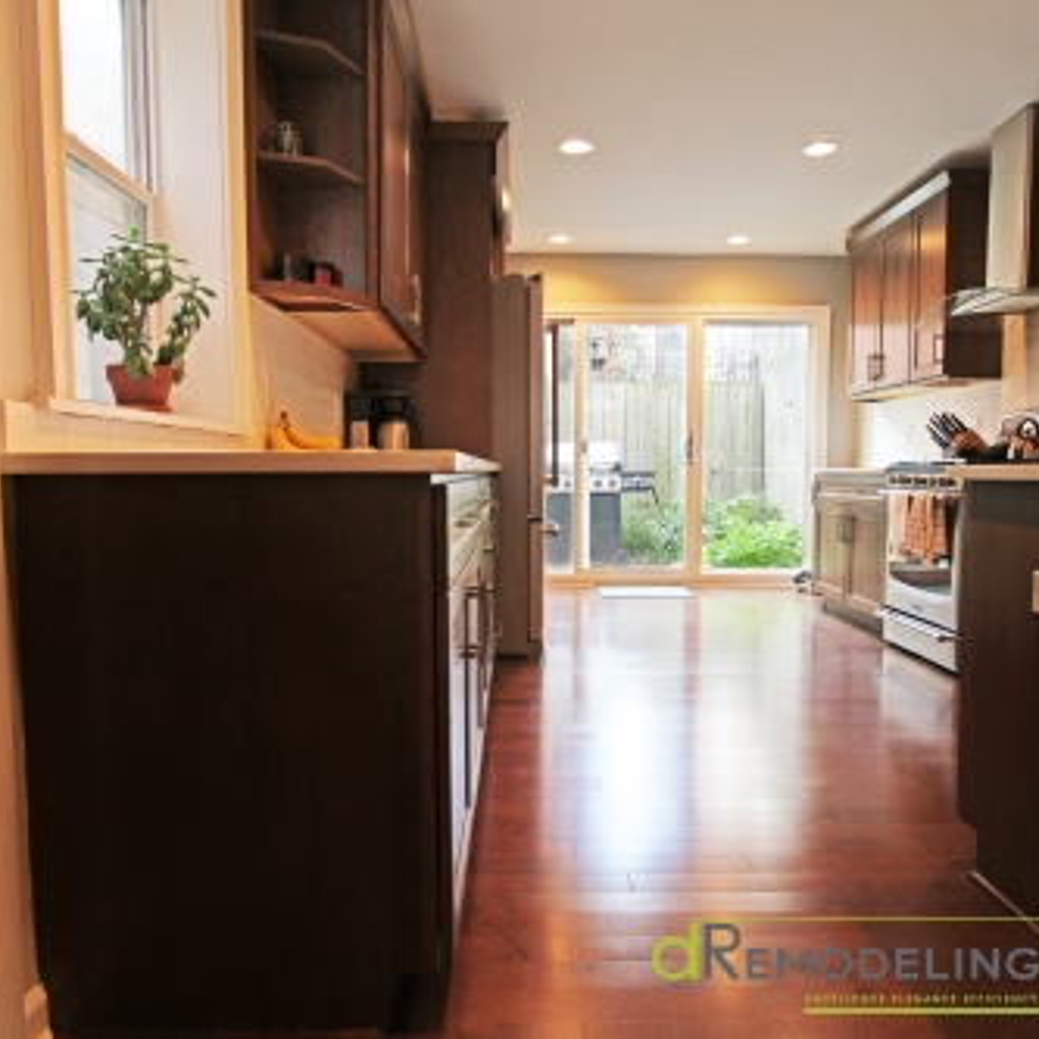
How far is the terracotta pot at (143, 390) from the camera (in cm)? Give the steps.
Endpoints: (106, 377), (173, 377)
True span: about 14.2 cm
Span in the image = 173 - 106 = 67 px
Focal length: about 750 px
Distance = focal length * true span / span in the image = 750 * 14.2 / 67 = 159.0 cm
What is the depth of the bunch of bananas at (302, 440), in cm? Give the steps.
Endpoints: (266, 439), (340, 440)
True span: about 21.4 cm
Span in the image = sqrt((340 - 266)^2 + (440 - 439)^2) = 74 px
Distance = focal length * true span / span in the image = 750 * 21.4 / 74 = 216.9 cm
